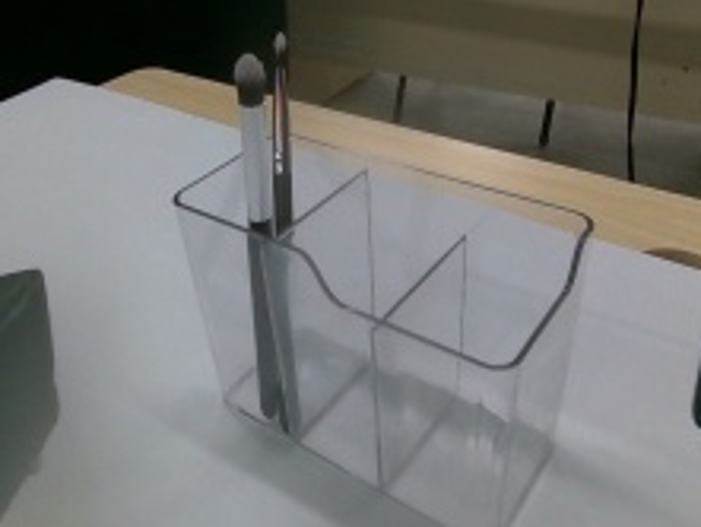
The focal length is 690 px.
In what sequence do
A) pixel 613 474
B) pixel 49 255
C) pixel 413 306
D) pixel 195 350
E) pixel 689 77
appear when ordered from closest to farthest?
pixel 413 306, pixel 613 474, pixel 195 350, pixel 49 255, pixel 689 77

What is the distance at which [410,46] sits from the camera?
1.601 metres

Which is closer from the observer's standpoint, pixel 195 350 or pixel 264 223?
pixel 264 223

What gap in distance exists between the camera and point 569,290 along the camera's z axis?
201mm

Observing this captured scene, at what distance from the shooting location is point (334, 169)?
261 millimetres

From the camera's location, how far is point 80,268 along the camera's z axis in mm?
378

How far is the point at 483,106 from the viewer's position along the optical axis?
2062mm

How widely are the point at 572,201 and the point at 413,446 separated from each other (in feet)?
0.869

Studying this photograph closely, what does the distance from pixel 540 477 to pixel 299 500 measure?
0.088 meters

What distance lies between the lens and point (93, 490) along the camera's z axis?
0.260m

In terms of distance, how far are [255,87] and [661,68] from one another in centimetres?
133.8

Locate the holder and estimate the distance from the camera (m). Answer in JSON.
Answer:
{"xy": [436, 382], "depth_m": 0.201}

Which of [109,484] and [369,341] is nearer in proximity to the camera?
[369,341]

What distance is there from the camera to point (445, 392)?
20.0 centimetres

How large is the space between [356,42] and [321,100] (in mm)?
457

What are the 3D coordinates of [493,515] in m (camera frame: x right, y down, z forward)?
(0.045, 0.080, 0.221)

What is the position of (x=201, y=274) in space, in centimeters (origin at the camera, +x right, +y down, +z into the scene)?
(-5.5, 0.4, 24.9)

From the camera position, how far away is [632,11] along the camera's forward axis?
129.6 centimetres
